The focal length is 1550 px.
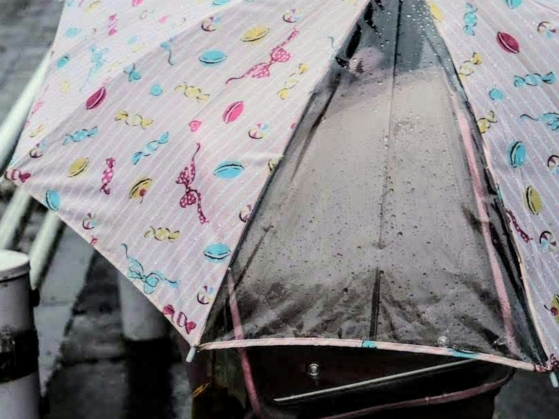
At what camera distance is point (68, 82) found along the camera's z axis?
2.96 metres

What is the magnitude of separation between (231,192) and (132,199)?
208mm

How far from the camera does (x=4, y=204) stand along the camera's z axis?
7413 millimetres

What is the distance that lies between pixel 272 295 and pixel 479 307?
335mm

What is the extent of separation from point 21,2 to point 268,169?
9253 millimetres

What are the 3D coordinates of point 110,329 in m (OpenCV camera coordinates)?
(-0.65, 0.46, 5.93)

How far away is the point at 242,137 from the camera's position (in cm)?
263

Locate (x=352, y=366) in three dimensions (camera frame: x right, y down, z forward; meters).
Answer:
(0.12, 0.27, 2.66)

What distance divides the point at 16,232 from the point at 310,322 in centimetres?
218

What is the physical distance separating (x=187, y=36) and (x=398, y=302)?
63 centimetres

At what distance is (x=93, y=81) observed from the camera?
2.85 metres

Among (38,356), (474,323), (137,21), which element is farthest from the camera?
(38,356)

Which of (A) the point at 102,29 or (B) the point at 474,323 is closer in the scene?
(B) the point at 474,323

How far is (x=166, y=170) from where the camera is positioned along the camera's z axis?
2.67 m

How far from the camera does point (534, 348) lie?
2.51 metres

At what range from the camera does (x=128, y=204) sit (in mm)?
2709

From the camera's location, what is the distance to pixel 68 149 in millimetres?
2804

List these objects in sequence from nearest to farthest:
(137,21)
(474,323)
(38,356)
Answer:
(474,323), (137,21), (38,356)

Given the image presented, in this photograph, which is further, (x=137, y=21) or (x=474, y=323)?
(x=137, y=21)

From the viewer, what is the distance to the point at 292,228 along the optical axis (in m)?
2.57

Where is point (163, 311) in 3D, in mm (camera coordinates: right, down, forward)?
(-198, 174, 2651)

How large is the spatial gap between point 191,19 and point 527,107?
2.04 feet
